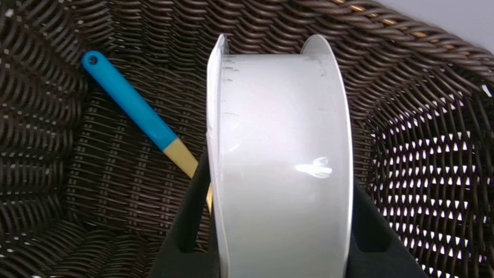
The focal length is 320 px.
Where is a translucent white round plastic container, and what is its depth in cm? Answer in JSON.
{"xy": [279, 134], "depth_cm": 8.1}
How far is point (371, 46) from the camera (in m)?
0.200
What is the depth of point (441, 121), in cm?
22.8
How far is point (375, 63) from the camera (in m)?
0.213
